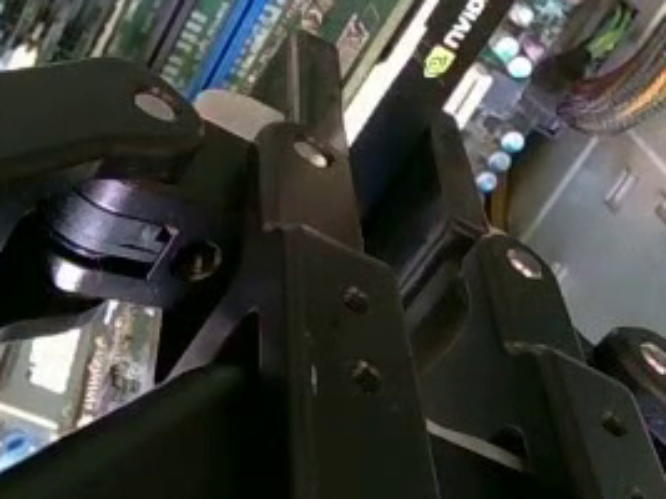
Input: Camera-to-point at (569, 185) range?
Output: About 13.3 inches.
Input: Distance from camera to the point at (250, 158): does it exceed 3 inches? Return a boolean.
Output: True
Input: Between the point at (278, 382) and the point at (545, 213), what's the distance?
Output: About 10.8 inches.
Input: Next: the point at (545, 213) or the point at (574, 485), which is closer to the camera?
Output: The point at (574, 485).
